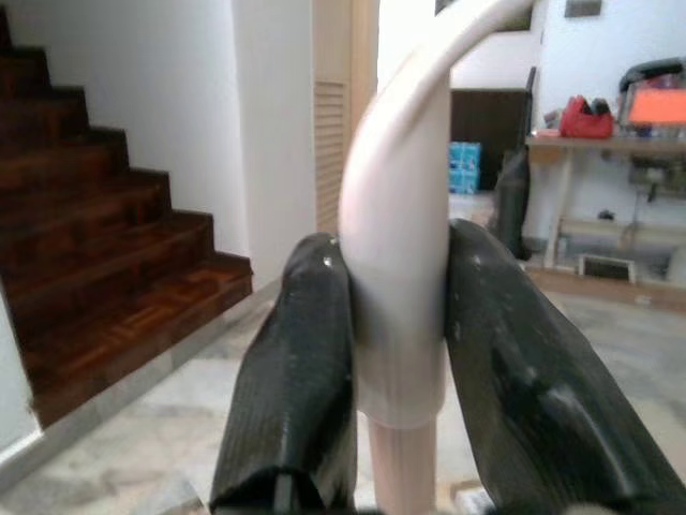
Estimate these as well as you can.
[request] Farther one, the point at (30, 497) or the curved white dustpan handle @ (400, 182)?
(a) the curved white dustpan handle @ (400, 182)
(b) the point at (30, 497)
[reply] (b) the point at (30, 497)
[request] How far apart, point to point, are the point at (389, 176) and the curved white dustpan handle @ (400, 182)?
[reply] 0.2 cm
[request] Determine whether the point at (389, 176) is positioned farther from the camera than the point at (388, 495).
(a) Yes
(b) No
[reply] (b) No
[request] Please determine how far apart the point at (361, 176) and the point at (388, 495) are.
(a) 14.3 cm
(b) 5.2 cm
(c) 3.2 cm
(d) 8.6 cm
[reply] (d) 8.6 cm
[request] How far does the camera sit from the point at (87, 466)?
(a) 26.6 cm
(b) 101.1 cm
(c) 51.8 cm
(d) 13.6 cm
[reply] (b) 101.1 cm
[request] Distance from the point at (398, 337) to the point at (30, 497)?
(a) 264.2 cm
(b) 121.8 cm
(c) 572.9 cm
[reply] (b) 121.8 cm
